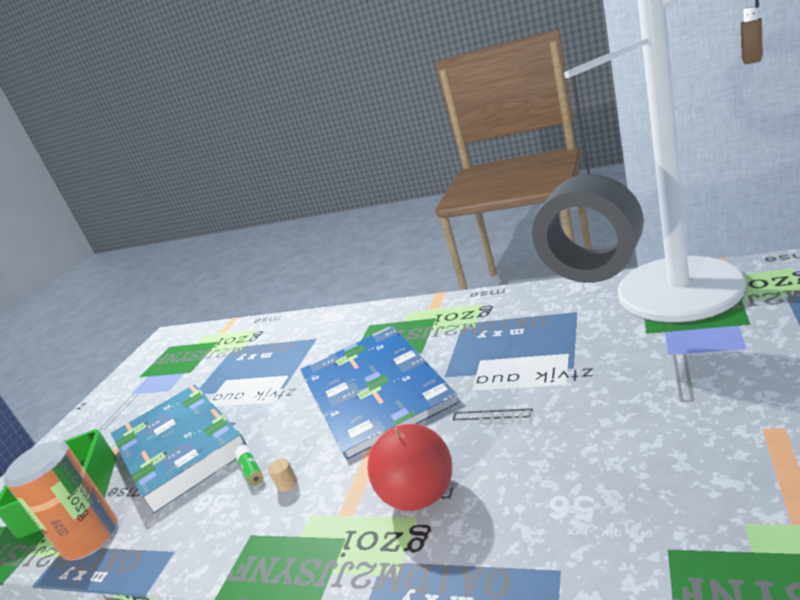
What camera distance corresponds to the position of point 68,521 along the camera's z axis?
66.4cm

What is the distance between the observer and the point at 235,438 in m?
0.759

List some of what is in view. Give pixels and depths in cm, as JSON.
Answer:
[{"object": "book", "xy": [176, 446], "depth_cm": 77.9}, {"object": "cylinder", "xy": [282, 474], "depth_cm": 67.9}]

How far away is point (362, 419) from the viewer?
0.741 m

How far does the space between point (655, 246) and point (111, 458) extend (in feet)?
5.124

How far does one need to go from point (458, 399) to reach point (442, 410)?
0.025 meters

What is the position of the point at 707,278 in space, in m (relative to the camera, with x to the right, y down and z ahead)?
(0.390, -0.027, 0.788)

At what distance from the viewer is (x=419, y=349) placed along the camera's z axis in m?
0.866

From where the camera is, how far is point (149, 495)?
71.5cm

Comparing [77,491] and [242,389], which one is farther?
[242,389]

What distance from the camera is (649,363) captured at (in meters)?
0.699

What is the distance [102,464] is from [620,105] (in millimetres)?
1490

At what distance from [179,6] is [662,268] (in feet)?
11.385

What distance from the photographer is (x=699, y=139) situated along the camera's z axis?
1651 mm

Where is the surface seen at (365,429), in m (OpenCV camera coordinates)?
(-0.040, 0.150, 0.722)

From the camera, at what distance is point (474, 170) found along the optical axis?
88.90 inches

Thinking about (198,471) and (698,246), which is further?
(698,246)

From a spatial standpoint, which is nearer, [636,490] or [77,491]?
[636,490]
